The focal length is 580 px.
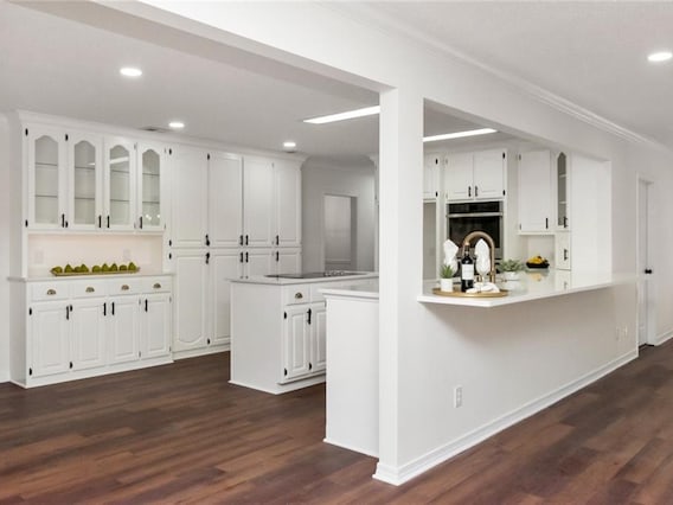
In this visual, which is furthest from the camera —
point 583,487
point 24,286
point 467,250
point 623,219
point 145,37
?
point 623,219

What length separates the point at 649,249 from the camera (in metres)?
7.11

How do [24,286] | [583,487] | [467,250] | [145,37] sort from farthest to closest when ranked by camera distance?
[24,286] > [467,250] > [583,487] > [145,37]

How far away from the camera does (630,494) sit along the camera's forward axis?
290 cm

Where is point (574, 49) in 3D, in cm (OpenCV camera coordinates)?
(137, -117, 336)

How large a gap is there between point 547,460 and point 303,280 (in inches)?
93.0

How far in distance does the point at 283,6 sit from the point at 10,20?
59.6 inches

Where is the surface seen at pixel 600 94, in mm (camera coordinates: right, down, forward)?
(1991, -1195, 4399)

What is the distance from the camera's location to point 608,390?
4.94 meters

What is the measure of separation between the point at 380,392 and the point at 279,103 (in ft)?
8.41

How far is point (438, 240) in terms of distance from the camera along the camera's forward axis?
6776 millimetres

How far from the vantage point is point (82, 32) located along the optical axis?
3.12 meters

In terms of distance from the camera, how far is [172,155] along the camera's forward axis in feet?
20.2

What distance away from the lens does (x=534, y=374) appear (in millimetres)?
4325

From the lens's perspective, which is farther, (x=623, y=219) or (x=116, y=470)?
(x=623, y=219)

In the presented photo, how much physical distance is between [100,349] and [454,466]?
361cm

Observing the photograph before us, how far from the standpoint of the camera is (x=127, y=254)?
6.07 m

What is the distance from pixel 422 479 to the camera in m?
3.08

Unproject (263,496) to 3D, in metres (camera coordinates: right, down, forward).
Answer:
(-0.36, 1.20, 2.86)

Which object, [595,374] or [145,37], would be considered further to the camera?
[595,374]

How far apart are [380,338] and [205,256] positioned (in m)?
3.78

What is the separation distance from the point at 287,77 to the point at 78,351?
3.53 metres

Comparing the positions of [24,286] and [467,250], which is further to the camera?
[24,286]
